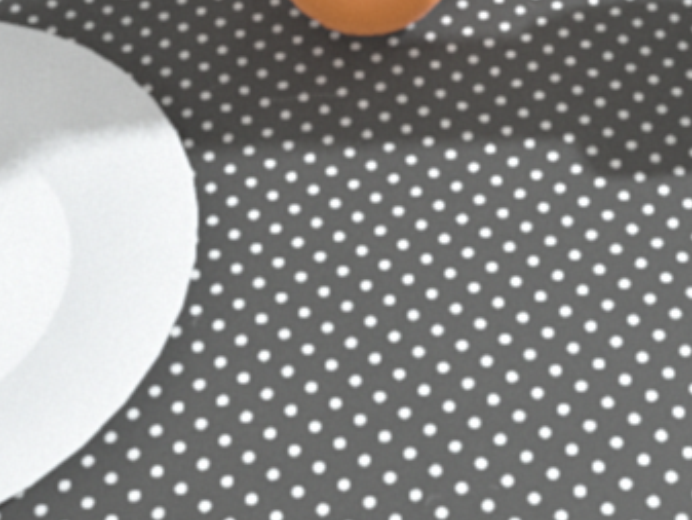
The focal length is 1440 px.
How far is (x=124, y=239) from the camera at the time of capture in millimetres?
482

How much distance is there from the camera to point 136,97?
1.670ft

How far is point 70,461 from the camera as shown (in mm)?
452

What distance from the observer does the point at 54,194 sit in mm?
505
